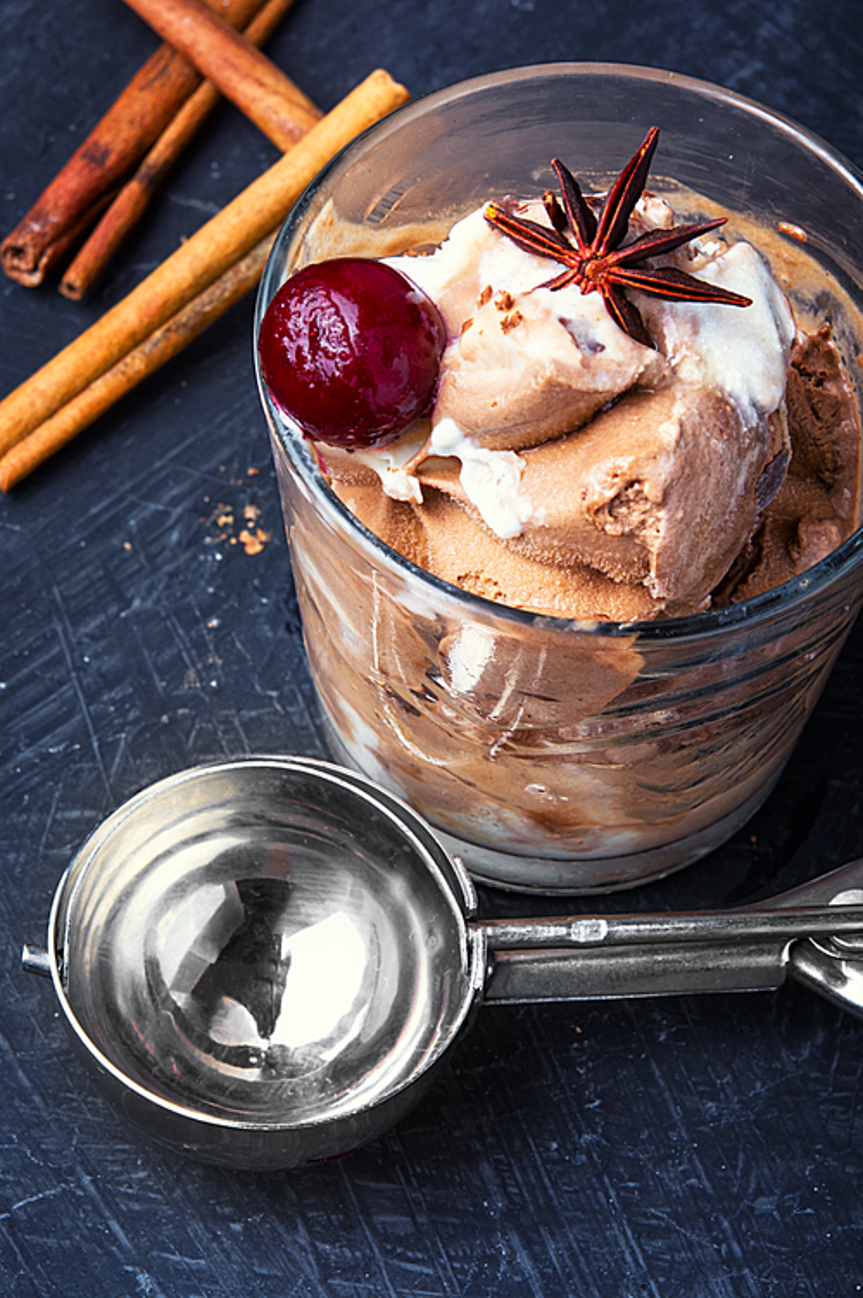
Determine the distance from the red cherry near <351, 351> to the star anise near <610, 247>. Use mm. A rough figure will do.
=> 33 mm.
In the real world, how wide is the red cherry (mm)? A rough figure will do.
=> 20 mm.
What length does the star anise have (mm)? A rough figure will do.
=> 31 mm.
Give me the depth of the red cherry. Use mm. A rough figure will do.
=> 211 mm.
